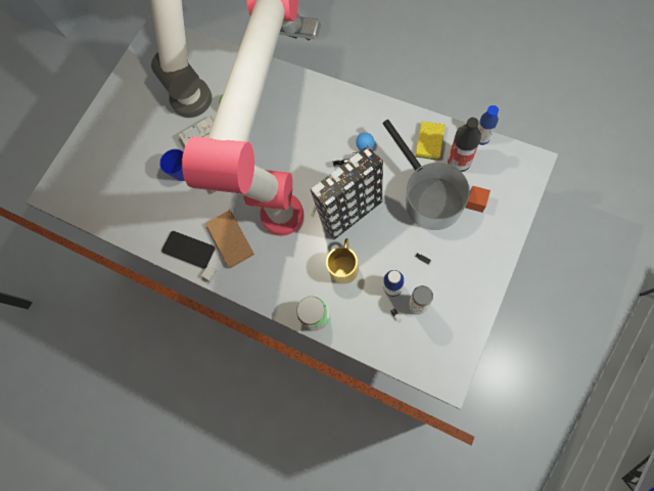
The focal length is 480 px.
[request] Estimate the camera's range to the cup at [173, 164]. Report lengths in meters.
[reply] Estimated at 1.51 m.
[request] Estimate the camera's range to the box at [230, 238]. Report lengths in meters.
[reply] Estimated at 1.41 m.
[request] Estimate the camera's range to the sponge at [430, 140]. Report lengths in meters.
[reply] Estimated at 1.44 m.
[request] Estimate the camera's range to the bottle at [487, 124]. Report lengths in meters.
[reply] Estimated at 1.34 m.
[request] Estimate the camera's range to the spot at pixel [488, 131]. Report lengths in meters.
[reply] Estimated at 1.37 m.
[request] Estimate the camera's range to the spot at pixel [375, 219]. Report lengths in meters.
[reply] Estimated at 1.41 m.
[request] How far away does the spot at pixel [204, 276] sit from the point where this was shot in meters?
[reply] Depth: 1.39 m.
